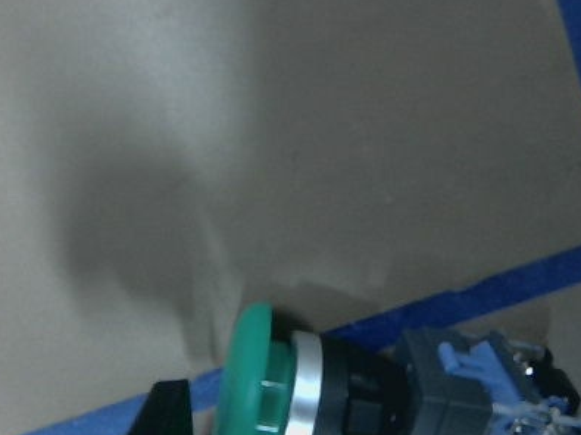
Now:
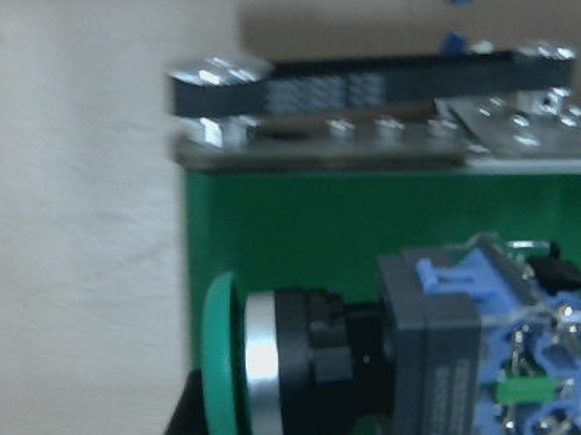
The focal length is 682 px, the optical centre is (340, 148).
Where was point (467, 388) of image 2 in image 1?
moved
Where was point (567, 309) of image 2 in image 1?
moved
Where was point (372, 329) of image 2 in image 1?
moved
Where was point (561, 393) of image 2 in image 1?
moved
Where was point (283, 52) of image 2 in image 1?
out of view
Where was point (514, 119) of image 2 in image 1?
out of view
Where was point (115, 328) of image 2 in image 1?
out of view
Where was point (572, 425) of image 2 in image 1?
moved
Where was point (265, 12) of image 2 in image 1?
out of view
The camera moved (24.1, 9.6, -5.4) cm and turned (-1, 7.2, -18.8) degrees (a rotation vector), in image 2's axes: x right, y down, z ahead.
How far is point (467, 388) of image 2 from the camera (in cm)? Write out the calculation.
In image 1: it moved, so can't triangulate
Depth: about 13.1 cm
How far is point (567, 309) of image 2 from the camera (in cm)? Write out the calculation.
In image 1: it moved, so can't triangulate
Depth: about 13.3 cm
